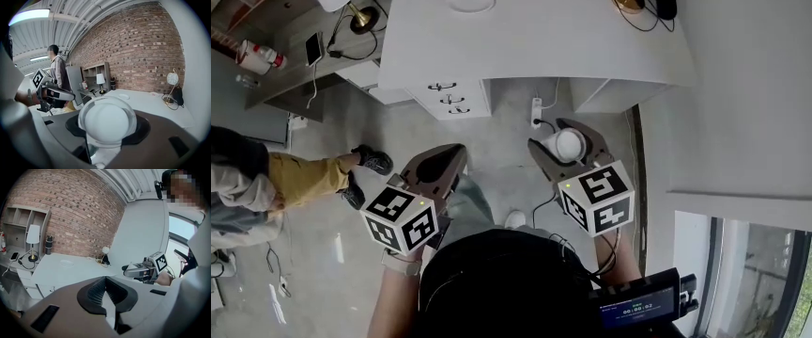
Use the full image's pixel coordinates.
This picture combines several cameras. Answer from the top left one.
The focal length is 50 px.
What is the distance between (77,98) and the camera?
168.9 centimetres

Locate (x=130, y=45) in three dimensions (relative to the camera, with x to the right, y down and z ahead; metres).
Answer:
(0.400, -0.635, 0.656)

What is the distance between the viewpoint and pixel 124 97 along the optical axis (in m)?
0.700

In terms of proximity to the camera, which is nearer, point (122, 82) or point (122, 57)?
point (122, 57)

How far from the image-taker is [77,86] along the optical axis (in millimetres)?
1698

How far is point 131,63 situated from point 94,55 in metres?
0.954

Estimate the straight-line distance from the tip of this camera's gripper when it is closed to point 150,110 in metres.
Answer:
0.571

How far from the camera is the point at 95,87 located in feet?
4.469

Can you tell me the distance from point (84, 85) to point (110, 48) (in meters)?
1.094

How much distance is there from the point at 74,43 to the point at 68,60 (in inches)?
73.03

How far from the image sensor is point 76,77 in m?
1.638

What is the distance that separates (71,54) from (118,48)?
8.981ft

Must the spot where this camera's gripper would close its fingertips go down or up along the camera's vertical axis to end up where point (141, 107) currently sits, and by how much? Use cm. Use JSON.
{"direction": "down", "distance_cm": 20.8}

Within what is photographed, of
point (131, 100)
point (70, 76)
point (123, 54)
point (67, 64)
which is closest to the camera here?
point (131, 100)

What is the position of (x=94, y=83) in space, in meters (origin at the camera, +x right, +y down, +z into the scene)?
(-0.363, -0.014, 1.479)

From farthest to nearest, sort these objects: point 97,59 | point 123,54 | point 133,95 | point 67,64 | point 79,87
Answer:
1. point 67,64
2. point 79,87
3. point 97,59
4. point 123,54
5. point 133,95

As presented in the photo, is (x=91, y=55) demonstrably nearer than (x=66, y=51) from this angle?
Yes

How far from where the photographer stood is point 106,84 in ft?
3.943

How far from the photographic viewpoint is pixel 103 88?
3.919ft

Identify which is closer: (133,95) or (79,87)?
(133,95)

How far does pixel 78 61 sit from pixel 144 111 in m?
2.465

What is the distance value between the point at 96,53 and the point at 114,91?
1.040 meters

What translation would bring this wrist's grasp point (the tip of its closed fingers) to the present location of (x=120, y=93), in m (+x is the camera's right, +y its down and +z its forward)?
(0.257, 0.112, 0.737)

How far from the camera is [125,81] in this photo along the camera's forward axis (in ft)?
3.002

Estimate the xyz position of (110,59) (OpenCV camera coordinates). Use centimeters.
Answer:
(7.9, -49.7, 97.8)

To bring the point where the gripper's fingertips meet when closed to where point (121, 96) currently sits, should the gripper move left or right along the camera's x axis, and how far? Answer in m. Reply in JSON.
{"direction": "right", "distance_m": 0.239}

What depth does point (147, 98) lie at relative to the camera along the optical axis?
22.19 inches
